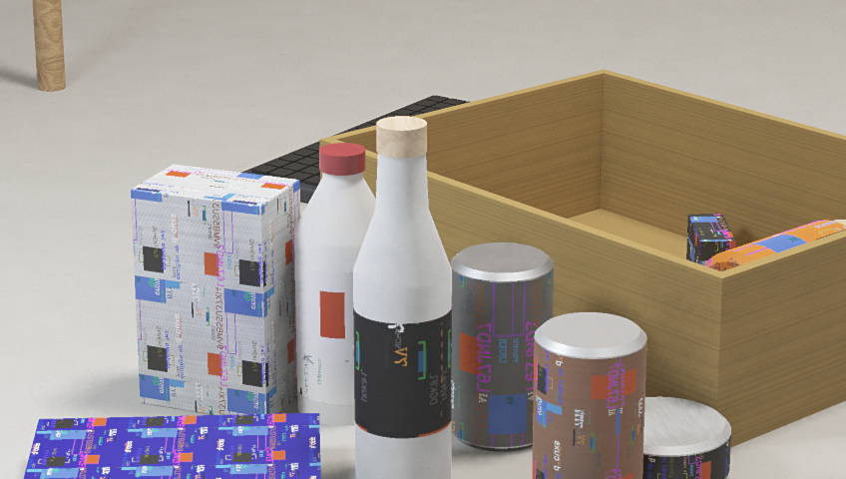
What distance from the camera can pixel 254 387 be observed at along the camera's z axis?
154.6 cm

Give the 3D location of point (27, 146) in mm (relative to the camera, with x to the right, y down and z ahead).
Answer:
(-361, -85, 2146)

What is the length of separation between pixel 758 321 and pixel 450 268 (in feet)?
0.706

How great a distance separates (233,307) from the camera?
1.533 m

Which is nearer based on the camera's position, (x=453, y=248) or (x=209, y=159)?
(x=453, y=248)

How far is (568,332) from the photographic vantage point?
1374mm

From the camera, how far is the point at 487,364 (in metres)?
1.488

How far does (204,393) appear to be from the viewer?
156.3 cm

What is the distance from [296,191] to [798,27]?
113.9 centimetres

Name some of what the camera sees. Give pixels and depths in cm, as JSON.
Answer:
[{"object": "can", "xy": [497, 341], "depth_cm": 148.2}, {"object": "bottle", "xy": [330, 282], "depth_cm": 151.7}]

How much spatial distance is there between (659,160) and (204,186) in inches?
19.36

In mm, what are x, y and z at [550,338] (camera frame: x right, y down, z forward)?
(74, 58, 1366)

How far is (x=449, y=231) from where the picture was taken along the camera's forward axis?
5.445ft

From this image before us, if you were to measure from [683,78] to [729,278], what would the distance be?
91.3cm

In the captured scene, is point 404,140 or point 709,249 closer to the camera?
point 404,140

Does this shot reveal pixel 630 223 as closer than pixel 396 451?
No

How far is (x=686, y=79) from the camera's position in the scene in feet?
7.740

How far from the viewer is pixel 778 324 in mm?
1517
